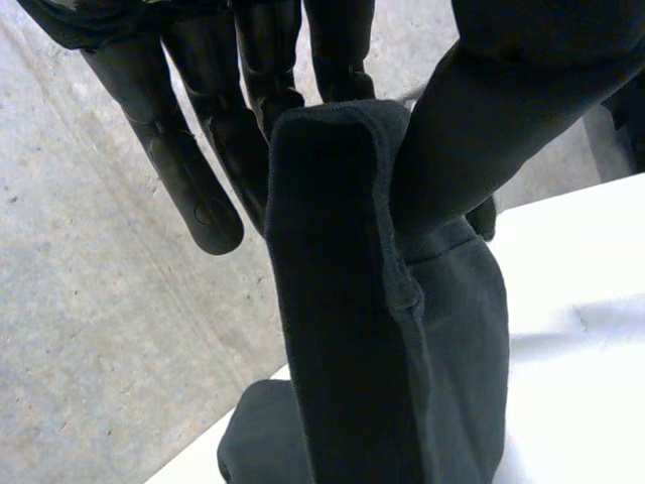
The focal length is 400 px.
- depth separation the spot at pixel (530, 290) to the spot at pixel (135, 328): 149 mm
- Euclidean the spot at pixel (530, 290)–the spot at pixel (103, 414): 666 mm
- the spot at pixel (555, 280) distance from lens: 506 mm
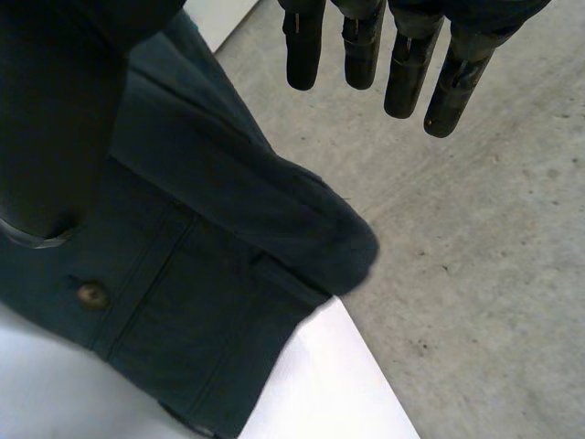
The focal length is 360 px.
- depth separation the spot at pixel (468, 401) to the spot at pixel (247, 98): 322 mm
- Euclidean the spot at pixel (464, 258)–the spot at pixel (508, 113): 217 mm
- the spot at pixel (464, 258) distance from lens: 516 mm
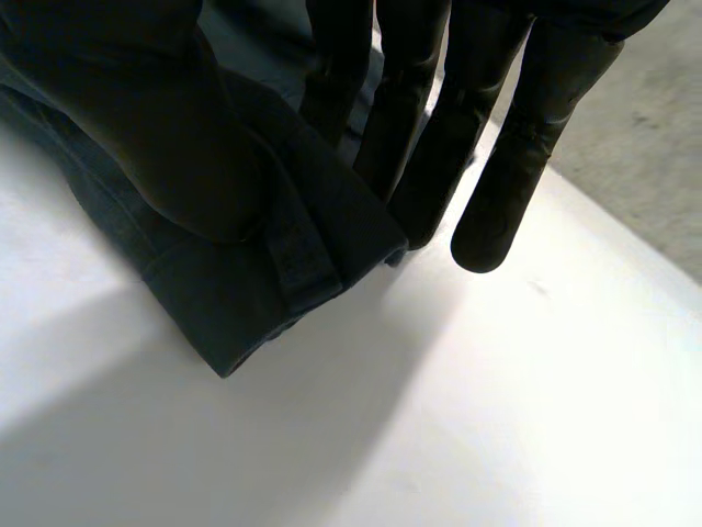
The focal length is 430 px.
- depth separation the spot at pixel (366, 440) to the spot at pixel (675, 176): 400 mm
- Euclidean the spot at pixel (178, 394)–the spot at pixel (353, 370): 61 mm
- the spot at pixel (485, 333) distance from lens: 213 mm
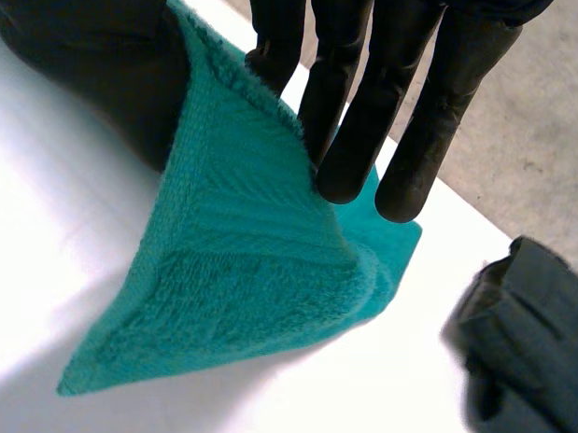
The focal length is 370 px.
- depth separation the spot at pixel (238, 379) to the spot at pixel (22, 124): 37 mm
- Euclidean the spot at pixel (300, 396)–the spot at pixel (238, 379): 37 mm
- the spot at pixel (103, 157) distance from lens: 244 mm
